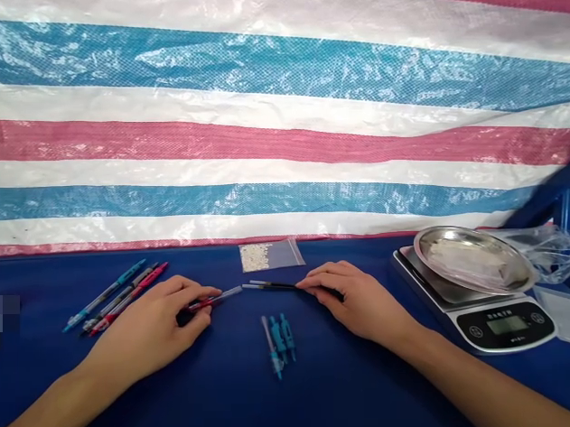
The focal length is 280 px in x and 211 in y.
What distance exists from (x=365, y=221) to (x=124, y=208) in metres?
0.414

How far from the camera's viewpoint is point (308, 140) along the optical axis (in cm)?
37.6

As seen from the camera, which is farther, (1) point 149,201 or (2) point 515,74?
(1) point 149,201

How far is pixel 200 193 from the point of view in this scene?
0.452 meters

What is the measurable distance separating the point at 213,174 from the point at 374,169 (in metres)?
0.257

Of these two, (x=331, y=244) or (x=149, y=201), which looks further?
(x=331, y=244)

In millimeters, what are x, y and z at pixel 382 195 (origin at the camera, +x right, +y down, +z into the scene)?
(168, -42, 489)

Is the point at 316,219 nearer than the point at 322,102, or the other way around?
the point at 322,102

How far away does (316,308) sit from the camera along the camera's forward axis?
397 millimetres

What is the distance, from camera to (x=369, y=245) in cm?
53.0

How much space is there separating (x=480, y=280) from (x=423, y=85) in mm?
336

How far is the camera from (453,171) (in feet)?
1.474

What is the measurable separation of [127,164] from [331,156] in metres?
0.299

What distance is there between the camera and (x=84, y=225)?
46.1cm

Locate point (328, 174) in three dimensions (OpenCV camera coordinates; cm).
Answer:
(7.0, -8.5, 45.5)

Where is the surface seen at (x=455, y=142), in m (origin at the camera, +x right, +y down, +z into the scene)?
(0.252, -0.140, 0.414)

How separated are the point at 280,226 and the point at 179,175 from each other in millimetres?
209

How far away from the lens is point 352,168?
45.0 centimetres

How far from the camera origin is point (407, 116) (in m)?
0.342

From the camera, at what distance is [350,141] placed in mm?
375

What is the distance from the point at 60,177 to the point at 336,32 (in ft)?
1.455
